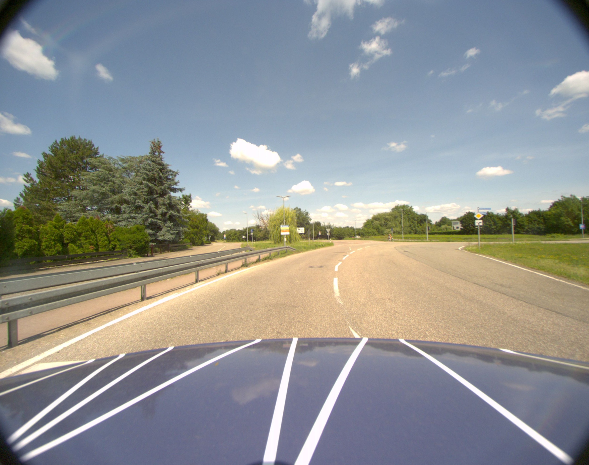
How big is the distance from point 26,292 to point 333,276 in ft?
26.8

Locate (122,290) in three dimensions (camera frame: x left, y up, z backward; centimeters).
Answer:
(360, -116, -429)

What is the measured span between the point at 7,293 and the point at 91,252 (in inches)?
462

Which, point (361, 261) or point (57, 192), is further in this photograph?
point (57, 192)

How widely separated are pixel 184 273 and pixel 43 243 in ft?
35.4

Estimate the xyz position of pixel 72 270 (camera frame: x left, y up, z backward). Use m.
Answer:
(11.77, -1.88, -10.93)

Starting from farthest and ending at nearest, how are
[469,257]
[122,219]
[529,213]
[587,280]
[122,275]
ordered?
[529,213] > [122,219] > [469,257] > [587,280] > [122,275]

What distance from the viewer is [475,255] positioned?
1412cm

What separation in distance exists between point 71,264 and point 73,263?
0.18 m

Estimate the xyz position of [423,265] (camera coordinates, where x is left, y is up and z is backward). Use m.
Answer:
(-6.33, -1.54, -10.22)

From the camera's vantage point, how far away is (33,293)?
4229mm

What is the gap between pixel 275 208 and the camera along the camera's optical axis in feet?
167

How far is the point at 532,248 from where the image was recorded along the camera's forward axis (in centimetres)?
1927

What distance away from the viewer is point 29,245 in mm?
10081

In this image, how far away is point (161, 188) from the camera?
82.6 feet

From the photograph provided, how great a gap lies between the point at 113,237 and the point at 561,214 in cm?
8114

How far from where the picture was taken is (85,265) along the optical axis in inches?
476

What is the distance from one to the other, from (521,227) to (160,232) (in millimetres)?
101315

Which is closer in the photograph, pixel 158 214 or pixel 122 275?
pixel 122 275

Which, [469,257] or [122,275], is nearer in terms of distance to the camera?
[122,275]

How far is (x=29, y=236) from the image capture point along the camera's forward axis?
1012 cm

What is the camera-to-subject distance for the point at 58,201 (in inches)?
1138

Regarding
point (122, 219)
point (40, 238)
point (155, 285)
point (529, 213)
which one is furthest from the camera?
point (529, 213)
